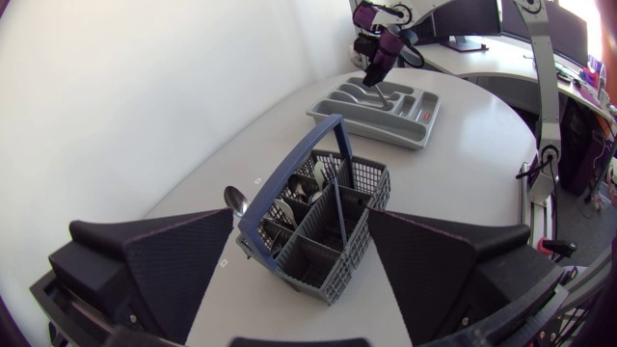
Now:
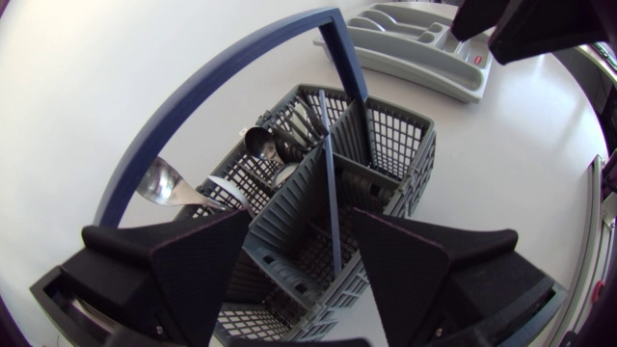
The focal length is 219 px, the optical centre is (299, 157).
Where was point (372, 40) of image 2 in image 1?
[347, 111]
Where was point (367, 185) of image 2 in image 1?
[356, 200]
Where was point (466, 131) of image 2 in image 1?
[414, 169]
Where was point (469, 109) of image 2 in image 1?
[416, 153]
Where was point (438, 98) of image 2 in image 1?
[395, 150]
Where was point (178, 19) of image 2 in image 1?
[196, 83]
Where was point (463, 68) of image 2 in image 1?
[413, 126]
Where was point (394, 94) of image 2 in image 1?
[365, 150]
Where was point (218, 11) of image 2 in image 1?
[227, 79]
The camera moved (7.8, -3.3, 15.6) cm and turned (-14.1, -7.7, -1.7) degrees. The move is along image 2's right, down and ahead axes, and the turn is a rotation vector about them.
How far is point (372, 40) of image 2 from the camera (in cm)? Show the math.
Match in image 1: (347, 111)
Lens distortion: too large to triangulate
Depth ≈ 40.8 cm
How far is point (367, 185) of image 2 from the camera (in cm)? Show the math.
Match in image 1: (356, 200)
Lens distortion: small
With the camera's turn undone = (356, 200) rotated by (14.1, 7.7, 1.7) degrees = (387, 148)
Shift in y = 148 - 185 = -37 px
Pixels from centre = 148 - 157 = -9 px
Depth = (focal length × move down - pixels from centre × move ahead) / shift = (219 × (-3.3) - (-9) × 15.6) / (-37) = (-722.7 - (-140.4)) / (-37) = -582.3 / (-37) = 15.7 cm
